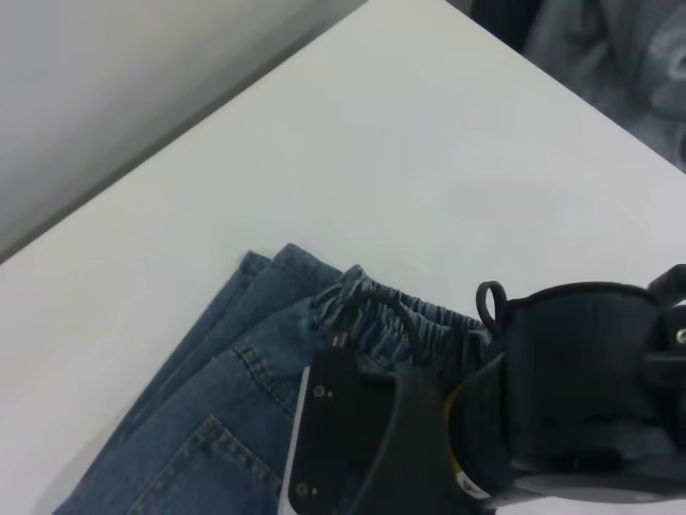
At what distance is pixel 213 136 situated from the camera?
1.915 ft

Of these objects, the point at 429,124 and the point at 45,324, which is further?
the point at 429,124

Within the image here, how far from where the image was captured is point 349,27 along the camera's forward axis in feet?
2.301

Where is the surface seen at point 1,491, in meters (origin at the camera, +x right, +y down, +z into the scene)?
(-0.209, 0.136, 0.397)

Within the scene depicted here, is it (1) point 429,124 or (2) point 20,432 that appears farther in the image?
(1) point 429,124

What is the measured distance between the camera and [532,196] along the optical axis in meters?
0.611

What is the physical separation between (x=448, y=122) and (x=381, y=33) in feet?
0.450

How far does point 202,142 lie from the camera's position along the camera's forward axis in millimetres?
578

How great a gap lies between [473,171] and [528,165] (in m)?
0.059

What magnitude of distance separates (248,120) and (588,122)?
0.349 meters

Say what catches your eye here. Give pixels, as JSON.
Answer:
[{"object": "pants", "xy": [213, 429]}, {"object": "waistband", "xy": [427, 326]}]

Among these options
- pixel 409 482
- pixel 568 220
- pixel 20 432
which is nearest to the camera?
pixel 409 482

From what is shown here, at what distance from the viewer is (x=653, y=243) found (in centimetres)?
60.3

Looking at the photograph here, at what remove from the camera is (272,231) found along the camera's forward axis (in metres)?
0.538

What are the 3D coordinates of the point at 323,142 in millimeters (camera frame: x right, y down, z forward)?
(-25, -113, 603)

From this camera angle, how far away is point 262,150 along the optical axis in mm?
585

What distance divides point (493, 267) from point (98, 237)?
1.051 ft

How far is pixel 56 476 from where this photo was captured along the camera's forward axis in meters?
0.408
